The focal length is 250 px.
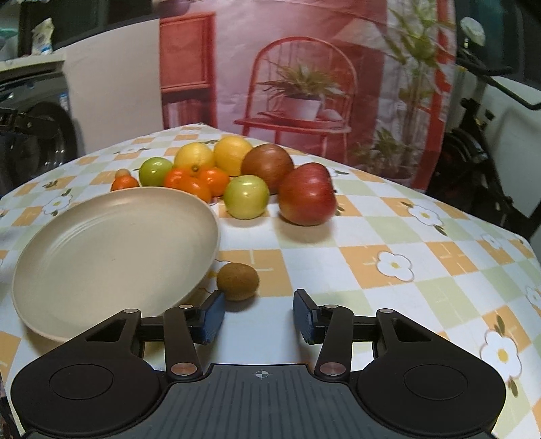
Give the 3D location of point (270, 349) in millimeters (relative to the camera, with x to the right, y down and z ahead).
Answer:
(7, 70, 146)

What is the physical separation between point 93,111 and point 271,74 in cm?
96.8

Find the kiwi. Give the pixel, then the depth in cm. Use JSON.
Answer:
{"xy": [237, 281], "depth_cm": 16.2}

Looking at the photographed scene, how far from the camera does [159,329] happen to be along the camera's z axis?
85 mm

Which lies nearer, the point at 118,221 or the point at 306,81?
the point at 118,221

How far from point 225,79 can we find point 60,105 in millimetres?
870

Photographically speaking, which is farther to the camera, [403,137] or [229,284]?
[403,137]

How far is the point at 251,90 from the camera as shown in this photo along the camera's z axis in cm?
80.9

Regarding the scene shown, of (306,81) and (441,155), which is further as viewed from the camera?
(441,155)

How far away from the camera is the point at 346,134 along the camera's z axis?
3.041 ft

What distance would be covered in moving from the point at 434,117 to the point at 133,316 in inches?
50.31

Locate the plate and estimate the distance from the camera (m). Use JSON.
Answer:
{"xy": [114, 250], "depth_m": 0.211}

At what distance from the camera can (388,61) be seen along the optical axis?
727 mm

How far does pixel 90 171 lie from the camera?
38.5 cm

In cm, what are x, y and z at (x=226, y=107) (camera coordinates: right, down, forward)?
(-12.2, -47.3, 84.1)

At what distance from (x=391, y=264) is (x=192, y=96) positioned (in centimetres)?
87.6

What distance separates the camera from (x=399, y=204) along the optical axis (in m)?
0.317

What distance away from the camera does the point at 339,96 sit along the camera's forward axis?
0.828 meters

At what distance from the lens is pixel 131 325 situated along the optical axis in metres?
0.076
